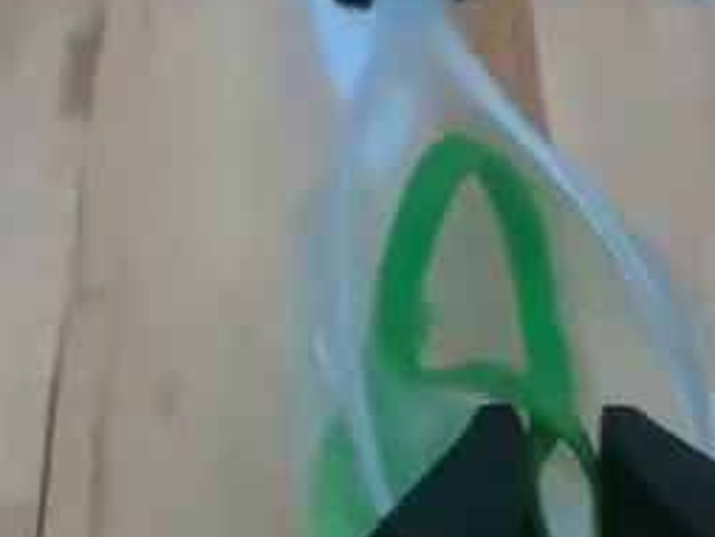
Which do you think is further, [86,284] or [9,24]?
[9,24]

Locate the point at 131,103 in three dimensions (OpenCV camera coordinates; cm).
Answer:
(-6.6, -4.9, 28.6)

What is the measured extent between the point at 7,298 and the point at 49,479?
53 millimetres

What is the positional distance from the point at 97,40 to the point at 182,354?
114mm

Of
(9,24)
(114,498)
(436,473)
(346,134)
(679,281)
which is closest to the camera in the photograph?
(436,473)

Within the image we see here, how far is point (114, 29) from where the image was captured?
301mm

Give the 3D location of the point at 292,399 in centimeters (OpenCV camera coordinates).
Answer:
(-1.5, 3.3, 23.4)

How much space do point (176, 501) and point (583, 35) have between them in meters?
0.188

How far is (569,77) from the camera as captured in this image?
0.933ft

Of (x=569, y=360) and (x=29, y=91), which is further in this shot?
(x=29, y=91)

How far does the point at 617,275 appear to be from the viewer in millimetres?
247

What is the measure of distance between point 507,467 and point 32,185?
0.716ft

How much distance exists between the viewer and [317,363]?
239 mm

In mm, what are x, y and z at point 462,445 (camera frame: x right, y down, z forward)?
(11, 18, 91)

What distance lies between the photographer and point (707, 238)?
25.2 cm

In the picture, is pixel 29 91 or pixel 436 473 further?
pixel 29 91

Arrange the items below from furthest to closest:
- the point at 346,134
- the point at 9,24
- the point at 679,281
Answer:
the point at 9,24, the point at 346,134, the point at 679,281

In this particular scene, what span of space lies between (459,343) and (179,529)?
8.0 cm

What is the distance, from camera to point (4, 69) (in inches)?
11.59

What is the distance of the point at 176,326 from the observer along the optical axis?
24.7cm

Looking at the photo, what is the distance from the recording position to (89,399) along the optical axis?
0.238 m

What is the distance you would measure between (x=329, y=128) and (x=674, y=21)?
120 mm

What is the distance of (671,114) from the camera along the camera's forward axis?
0.903 feet
